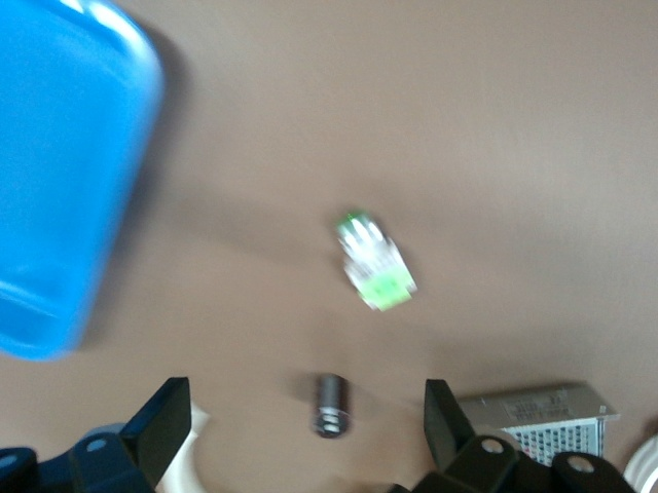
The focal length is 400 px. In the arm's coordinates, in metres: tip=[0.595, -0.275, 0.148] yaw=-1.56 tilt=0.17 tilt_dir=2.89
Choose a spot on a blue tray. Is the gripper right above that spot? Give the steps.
Blue tray: at (80, 74)
Going straight down, the gripper lands at: (326, 285)
Gap right in the image ≈ -0.162 m
Gap up in the image ≈ 0.154 m
Image right, in the arm's axes = (cos(yaw), sin(yaw)) = (cos(-1.56), sin(-1.56)) = (0.011, -1.000)
Image up, in the arm's axes = (-sin(yaw), cos(yaw)) = (1.000, 0.011)
Move = gap right × image right + gap up × image up = -0.162 × (0.011, -1.000) + 0.154 × (1.000, 0.011) = (0.152, 0.164) m
Goal = tip + move = (0.595, -0.275) + (0.152, 0.164) = (0.747, -0.111) m
Length of the move = √(0.152² + 0.164²) = 0.224 m
Lined up (within 0.02 m)? 0.224 ≥ 0.02, so no
